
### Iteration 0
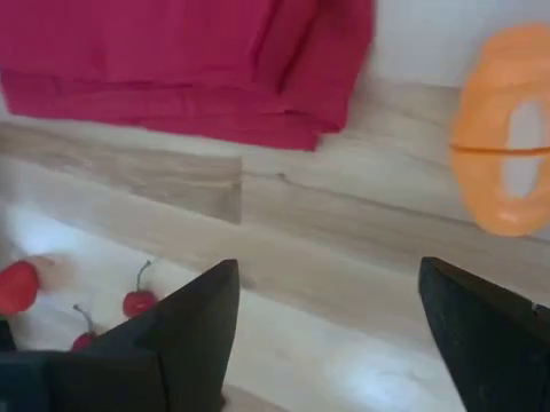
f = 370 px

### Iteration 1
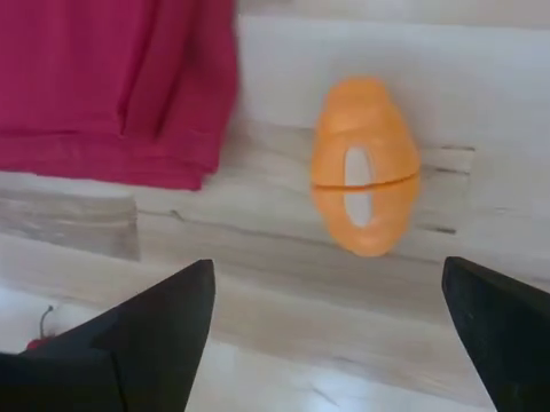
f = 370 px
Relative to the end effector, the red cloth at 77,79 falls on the left.
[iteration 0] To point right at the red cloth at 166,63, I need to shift 0.075 metres left and 0.058 metres up.
